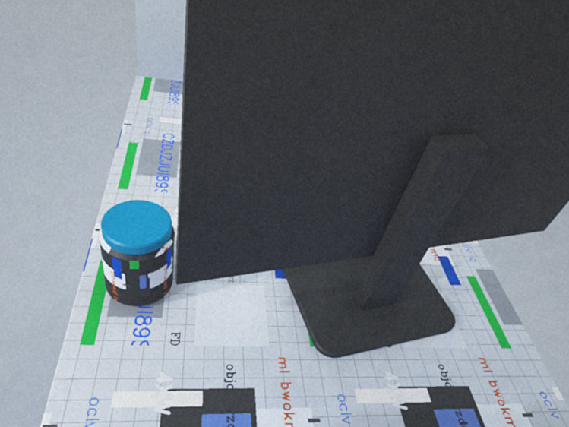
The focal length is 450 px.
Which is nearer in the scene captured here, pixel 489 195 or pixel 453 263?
pixel 489 195

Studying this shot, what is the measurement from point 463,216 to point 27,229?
1.726m

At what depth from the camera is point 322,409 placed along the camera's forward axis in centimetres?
52.0

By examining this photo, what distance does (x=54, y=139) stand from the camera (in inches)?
86.76

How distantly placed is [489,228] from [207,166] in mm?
429

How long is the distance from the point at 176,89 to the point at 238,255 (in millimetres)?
599

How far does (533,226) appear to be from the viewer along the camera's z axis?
0.671 m

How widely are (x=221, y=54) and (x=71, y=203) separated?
5.961 ft

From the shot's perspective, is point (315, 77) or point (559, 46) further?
point (559, 46)

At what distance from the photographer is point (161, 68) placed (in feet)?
3.539

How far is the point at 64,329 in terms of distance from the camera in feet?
4.945

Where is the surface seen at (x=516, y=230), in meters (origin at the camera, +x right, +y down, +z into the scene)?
(0.338, 0.025, 0.662)

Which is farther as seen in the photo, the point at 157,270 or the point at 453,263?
the point at 453,263

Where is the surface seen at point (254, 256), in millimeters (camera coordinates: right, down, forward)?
(-33, 48, 503)

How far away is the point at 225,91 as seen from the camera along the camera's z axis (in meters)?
0.347

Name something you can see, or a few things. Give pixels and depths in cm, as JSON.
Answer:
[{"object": "jar", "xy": [137, 252], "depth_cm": 50.2}, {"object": "monitor", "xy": [372, 141], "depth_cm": 43.7}]

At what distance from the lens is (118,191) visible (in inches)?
28.07

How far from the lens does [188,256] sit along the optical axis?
1.530 feet
